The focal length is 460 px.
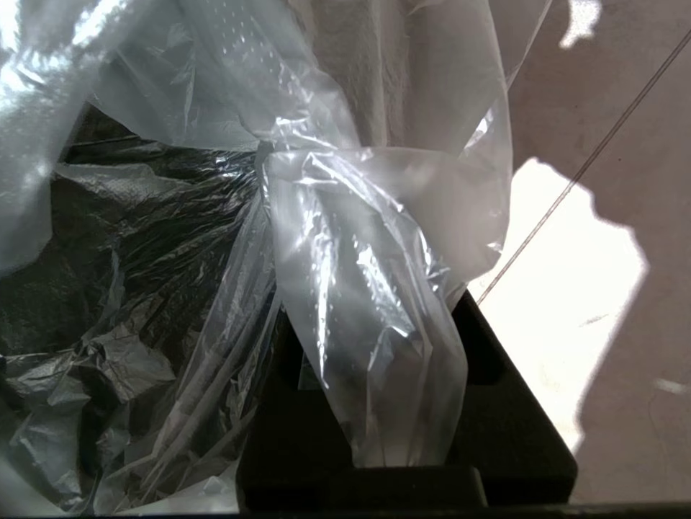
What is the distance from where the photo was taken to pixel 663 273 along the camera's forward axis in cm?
30.4

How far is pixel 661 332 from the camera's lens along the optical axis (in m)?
0.320

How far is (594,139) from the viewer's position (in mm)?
288

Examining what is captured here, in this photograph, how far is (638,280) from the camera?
0.312 m

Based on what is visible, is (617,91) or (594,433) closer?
(617,91)

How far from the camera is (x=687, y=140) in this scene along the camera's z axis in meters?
0.268

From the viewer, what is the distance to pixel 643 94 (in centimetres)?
26.8

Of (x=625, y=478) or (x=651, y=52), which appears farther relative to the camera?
(x=625, y=478)

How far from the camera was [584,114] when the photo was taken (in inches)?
11.23

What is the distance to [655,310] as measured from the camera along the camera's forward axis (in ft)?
1.036

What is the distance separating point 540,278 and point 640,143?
0.111m

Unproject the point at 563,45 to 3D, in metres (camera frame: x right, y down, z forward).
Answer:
(0.129, -0.127, 0.275)

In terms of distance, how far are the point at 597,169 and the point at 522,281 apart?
95mm

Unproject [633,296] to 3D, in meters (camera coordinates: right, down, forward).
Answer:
(0.197, 0.025, 0.318)

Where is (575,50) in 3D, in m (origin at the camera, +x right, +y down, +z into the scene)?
(0.135, -0.123, 0.274)

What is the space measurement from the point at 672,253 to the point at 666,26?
135 millimetres

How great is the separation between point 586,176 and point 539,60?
0.260 feet

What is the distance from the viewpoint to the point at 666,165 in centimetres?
27.7

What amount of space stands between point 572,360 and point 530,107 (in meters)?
0.195

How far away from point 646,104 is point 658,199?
0.058m
